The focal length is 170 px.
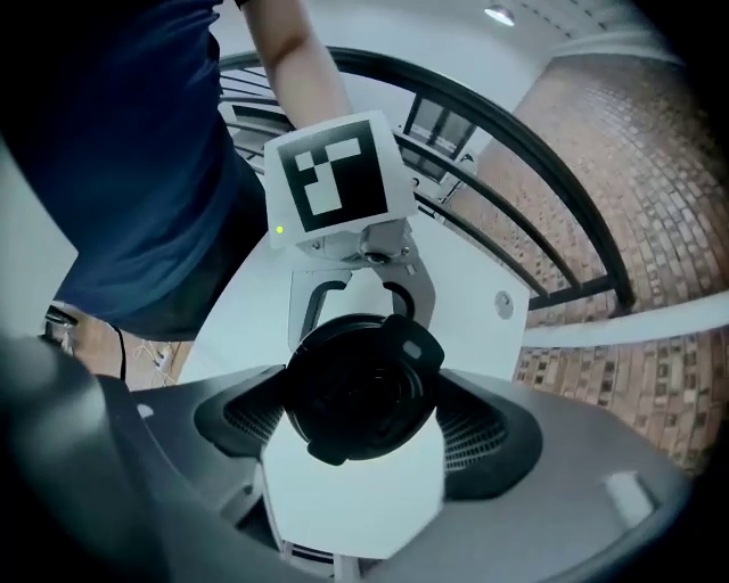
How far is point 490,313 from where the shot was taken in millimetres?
317

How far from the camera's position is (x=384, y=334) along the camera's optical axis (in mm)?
93

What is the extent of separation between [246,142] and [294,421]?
3274 mm

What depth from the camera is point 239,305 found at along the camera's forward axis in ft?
0.812

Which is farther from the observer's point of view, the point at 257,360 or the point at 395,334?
the point at 257,360

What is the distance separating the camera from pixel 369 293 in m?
0.292

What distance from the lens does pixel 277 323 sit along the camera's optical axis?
0.251m

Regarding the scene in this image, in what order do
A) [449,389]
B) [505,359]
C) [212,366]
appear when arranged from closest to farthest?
[449,389] < [212,366] < [505,359]

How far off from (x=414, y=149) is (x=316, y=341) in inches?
23.56

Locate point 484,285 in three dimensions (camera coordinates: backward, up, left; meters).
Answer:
(-0.332, -0.002, -0.269)

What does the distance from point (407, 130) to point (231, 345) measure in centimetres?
483.3

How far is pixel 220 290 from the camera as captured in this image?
0.841 ft

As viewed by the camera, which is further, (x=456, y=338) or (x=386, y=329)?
(x=456, y=338)

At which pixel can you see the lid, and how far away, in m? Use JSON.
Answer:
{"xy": [359, 387], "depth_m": 0.090}

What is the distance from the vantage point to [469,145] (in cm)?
293.8

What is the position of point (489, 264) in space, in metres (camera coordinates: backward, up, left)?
(-0.348, 0.047, -0.297)

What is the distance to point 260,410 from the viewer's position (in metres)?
0.067

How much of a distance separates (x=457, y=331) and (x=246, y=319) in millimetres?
374
